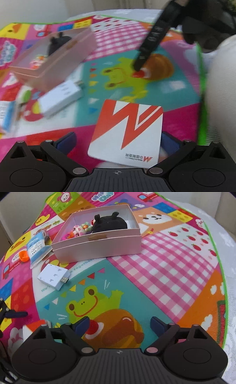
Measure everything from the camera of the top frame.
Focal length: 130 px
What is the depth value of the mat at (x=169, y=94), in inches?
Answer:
Approximately 7.3 in
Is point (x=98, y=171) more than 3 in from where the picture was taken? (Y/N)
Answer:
N
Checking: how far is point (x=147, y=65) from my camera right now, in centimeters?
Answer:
Approximately 24.1 cm
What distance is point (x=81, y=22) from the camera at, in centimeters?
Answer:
Approximately 62.8 cm
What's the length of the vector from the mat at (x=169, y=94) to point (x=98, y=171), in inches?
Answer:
Approximately 6.2 in
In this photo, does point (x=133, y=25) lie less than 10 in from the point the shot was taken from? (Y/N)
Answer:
N
